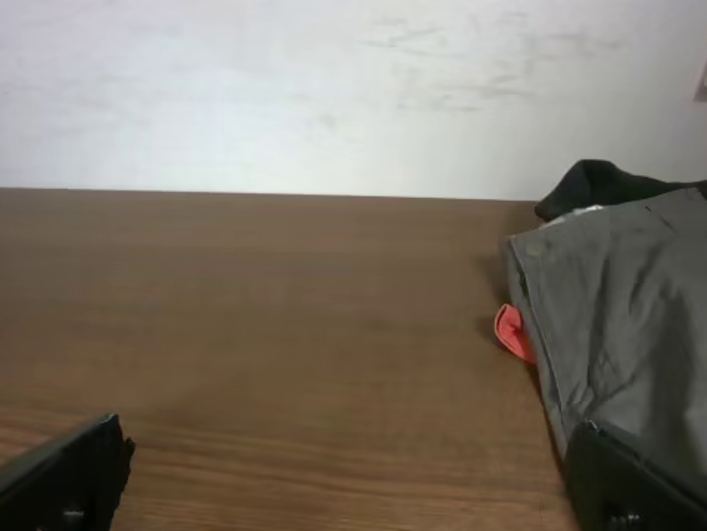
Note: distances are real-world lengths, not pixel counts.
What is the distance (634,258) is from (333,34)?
38.6cm

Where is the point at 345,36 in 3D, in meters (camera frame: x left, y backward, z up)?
(0.009, -0.534, 0.258)

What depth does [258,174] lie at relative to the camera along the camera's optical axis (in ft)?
2.063

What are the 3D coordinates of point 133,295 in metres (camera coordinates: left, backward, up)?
(0.203, -0.437, -0.028)

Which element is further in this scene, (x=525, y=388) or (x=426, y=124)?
(x=426, y=124)

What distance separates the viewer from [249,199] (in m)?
0.620

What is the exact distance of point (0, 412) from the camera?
0.319 metres

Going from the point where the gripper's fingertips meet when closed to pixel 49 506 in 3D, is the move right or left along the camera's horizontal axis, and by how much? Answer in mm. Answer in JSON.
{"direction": "left", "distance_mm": 44}

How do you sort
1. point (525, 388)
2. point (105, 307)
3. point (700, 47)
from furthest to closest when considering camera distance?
1. point (700, 47)
2. point (105, 307)
3. point (525, 388)

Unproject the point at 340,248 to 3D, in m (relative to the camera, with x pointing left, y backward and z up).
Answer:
(0.013, -0.508, 0.018)

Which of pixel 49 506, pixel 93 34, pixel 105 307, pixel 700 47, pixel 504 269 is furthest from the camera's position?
pixel 93 34

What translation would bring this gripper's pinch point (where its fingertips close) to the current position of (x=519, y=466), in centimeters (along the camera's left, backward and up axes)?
(-10.0, -18.8, -8.4)

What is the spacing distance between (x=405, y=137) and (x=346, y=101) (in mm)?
84

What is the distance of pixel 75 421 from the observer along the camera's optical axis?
31.3 cm

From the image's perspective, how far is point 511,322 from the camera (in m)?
0.375

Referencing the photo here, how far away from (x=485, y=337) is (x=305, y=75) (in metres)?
0.368

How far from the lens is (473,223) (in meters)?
0.557

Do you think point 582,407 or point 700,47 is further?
point 700,47

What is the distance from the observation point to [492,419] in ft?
1.026

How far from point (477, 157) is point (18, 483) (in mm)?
589

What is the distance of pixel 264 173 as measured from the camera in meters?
0.627

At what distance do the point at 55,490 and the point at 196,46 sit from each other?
577 millimetres

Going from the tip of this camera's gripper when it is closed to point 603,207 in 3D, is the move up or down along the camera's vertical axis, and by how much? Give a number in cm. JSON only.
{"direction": "up", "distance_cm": 9.0}

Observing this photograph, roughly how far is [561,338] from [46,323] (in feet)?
1.360

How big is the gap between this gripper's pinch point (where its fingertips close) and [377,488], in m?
0.200

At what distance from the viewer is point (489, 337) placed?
0.385 metres

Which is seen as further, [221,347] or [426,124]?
[426,124]
